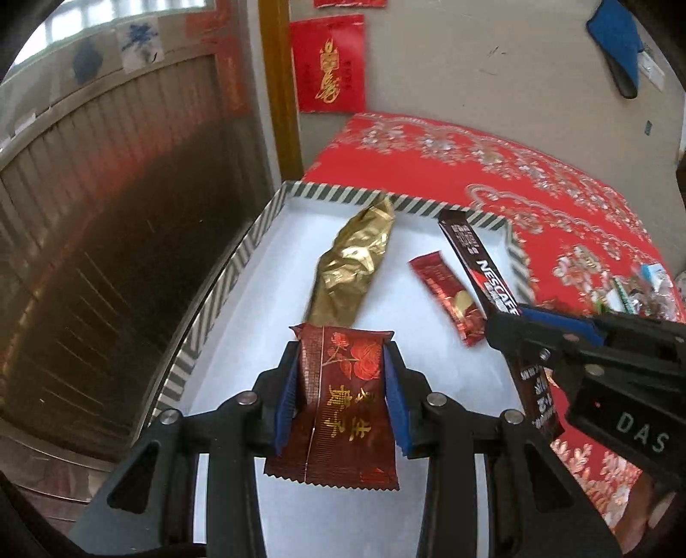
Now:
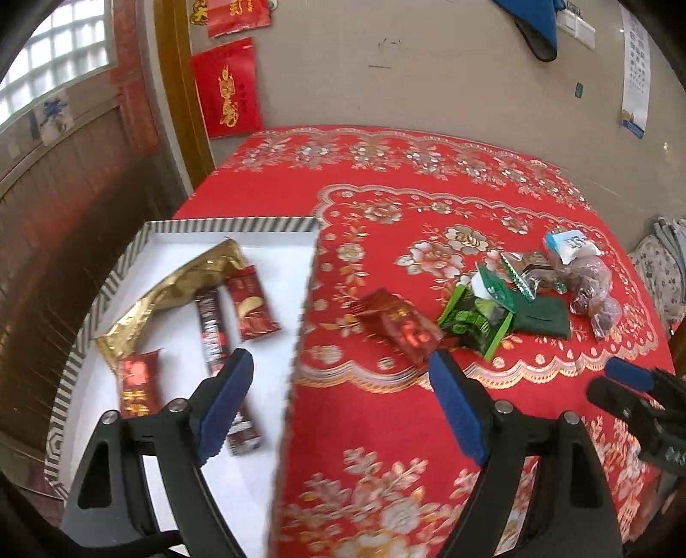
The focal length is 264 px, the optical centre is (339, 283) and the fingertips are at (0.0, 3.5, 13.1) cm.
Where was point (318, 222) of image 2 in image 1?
[505, 222]
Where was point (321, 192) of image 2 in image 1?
[467, 189]
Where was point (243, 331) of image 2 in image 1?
[466, 331]
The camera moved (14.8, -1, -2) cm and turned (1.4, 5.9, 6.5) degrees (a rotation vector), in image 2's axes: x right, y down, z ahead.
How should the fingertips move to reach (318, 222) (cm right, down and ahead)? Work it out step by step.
In image 1: (505, 222)
Lens distortion: too large to triangulate
Depth ≈ 24.5 cm
Right of the camera = (x - centre x) * depth / focal length = (318 - 339) * 24.5 / 264 = -1.9 cm
Down from the camera = (y - centre y) * depth / focal length = (222 - 283) * 24.5 / 264 = -5.7 cm
From the fingertips = (right, down, depth) - fingertips = (-1.9, -5.7, 24.5) - (0.0, 3.5, 13.1) = (-1.9, -9.2, 11.4) cm
Between the fingers? no
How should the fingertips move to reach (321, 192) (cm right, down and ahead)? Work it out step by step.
In image 1: (467, 189)
Lens distortion: too large to triangulate
Depth ≈ 34.5 cm
Right of the camera ≈ -2.5 cm
Down from the camera ≈ -12.5 cm
From the fingertips = (right, down, depth) - fingertips = (-2.5, -12.5, 34.5) - (0.0, 3.5, 13.1) = (-2.5, -16.0, 21.4) cm
Between the fingers? no
